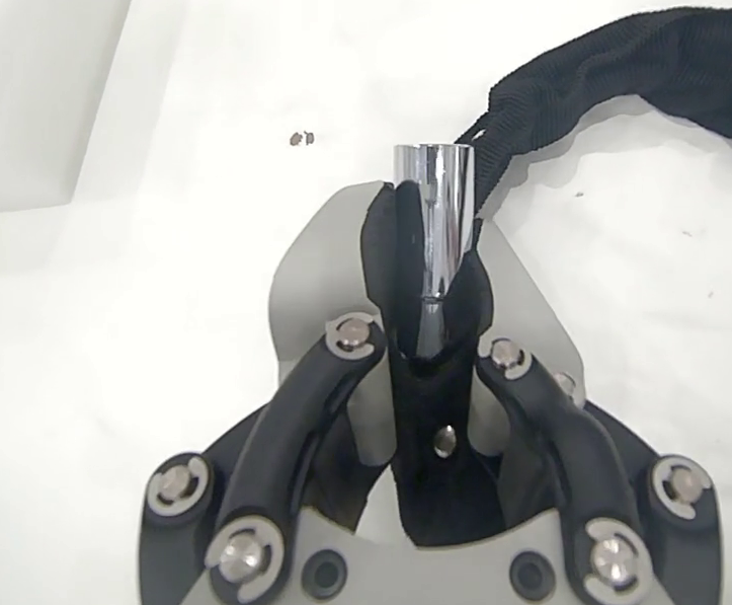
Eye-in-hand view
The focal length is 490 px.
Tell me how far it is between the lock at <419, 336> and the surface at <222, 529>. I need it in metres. Estimated: 0.052 metres.
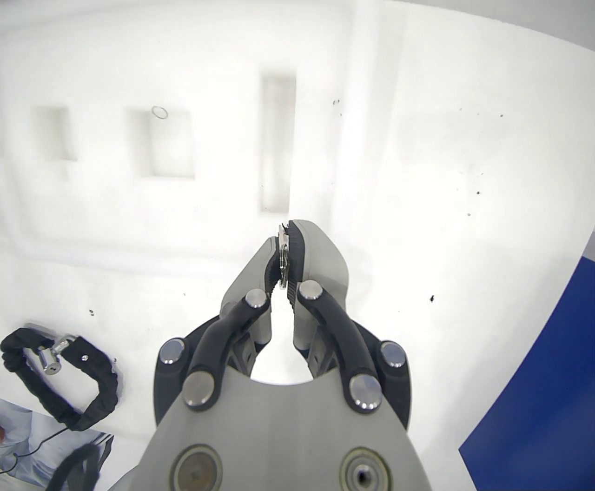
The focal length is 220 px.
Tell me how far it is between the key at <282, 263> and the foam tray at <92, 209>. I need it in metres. Estimated: 0.172 metres.
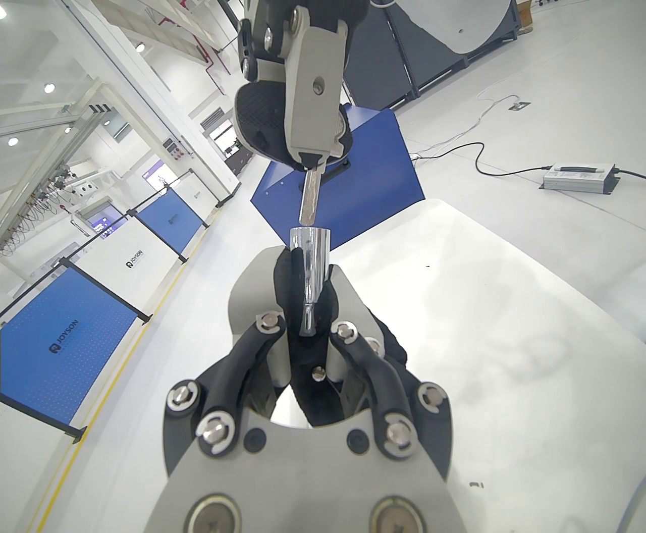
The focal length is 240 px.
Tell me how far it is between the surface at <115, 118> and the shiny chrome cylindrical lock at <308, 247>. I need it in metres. Estimated: 6.948 metres.
